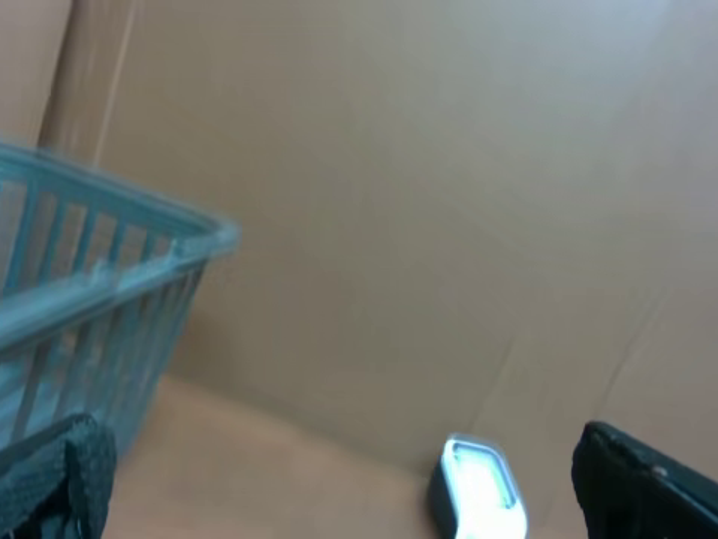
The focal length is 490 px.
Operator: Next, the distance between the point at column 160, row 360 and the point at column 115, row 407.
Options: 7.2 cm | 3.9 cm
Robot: 7.2 cm
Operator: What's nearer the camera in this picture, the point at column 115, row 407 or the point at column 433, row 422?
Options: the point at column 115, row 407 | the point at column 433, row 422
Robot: the point at column 115, row 407
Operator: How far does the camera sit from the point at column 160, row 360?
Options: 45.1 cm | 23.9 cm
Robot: 45.1 cm
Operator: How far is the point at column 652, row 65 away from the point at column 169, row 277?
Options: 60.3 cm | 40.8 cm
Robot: 60.3 cm
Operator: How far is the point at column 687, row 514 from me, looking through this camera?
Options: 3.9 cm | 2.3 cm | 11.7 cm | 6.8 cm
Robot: 6.8 cm
